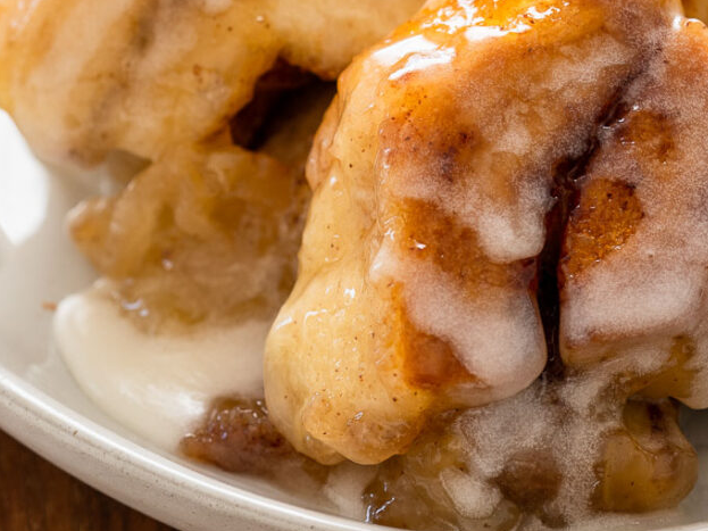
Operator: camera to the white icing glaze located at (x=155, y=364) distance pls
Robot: It's 31.0 centimetres away.
